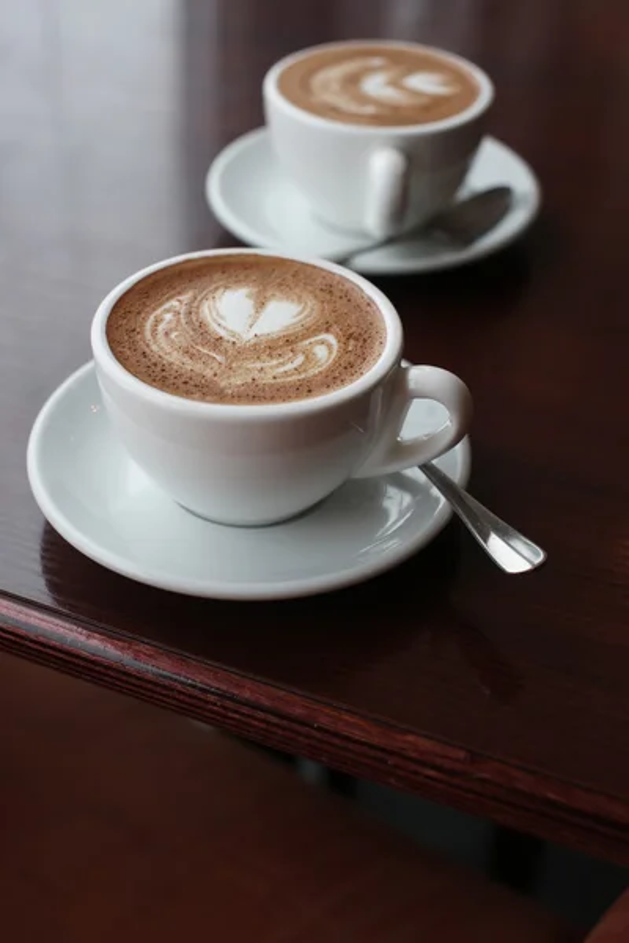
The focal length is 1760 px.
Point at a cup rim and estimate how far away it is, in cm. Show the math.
Pixel: (253, 407)
Edge pixels: (93, 348), (401, 348)
Span in pixels = 401 - 93 = 308 px
Real span: about 9.9 cm
Depth = focal length * real span / span in pixels = 1760 * 9.9 / 308 = 56.6 cm
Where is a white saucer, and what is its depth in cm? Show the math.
Pixel: (214, 549)
Edge pixels: (32, 486), (428, 539)
Span in pixels = sqrt((428 - 32)^2 + (539 - 486)^2) = 400 px
Real span: about 13.5 cm
Depth = focal length * real span / span in pixels = 1760 * 13.5 / 400 = 59.4 cm
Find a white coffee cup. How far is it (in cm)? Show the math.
Pixel: (274, 434)
Edge pixels: (117, 431), (469, 418)
Span in pixels = sqrt((469 - 117)^2 + (431 - 418)^2) = 352 px
Real span: about 11.4 cm
Depth = focal length * real span / span in pixels = 1760 * 11.4 / 352 = 57.0 cm
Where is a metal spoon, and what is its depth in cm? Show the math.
Pixel: (450, 223)
Edge pixels: (332, 261), (511, 201)
Span in pixels = sqrt((511 - 332)^2 + (261 - 201)^2) = 189 px
Real span: about 8.4 cm
Depth = focal length * real span / span in pixels = 1760 * 8.4 / 189 = 78.2 cm
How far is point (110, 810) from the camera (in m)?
0.68
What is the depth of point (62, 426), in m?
0.62
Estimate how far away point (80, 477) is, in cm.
60.6
